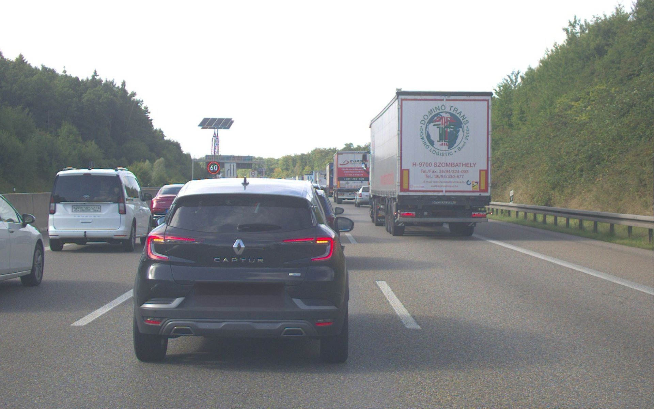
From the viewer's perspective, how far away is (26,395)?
329 inches

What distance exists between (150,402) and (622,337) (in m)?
5.51

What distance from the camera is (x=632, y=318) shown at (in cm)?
1324

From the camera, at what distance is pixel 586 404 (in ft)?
26.9

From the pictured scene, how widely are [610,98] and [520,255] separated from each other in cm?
4866

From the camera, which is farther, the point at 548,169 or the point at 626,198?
the point at 548,169

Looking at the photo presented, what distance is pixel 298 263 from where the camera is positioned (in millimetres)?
9038

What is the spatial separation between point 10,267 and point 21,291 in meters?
1.14

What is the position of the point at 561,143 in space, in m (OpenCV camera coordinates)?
(14.37, -3.44, 71.01)

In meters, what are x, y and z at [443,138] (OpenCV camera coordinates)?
(3.16, -1.64, 31.14)

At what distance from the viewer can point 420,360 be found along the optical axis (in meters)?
10.1

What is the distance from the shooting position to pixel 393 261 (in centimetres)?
2284

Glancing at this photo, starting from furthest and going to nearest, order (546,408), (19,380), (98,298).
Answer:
(98,298), (19,380), (546,408)

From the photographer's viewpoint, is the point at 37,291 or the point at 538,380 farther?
the point at 37,291

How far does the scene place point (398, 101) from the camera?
3124 cm

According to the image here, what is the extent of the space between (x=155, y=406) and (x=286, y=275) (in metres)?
1.62

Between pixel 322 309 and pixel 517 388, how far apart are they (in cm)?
160

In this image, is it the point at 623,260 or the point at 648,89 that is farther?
the point at 648,89

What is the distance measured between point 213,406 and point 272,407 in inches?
16.2

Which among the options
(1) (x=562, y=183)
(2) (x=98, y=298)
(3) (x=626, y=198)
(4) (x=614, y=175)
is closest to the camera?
(2) (x=98, y=298)

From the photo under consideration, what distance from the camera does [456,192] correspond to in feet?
102

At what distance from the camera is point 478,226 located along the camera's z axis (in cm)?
3370

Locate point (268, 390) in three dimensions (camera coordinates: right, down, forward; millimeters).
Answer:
(-412, 1386, 8580)
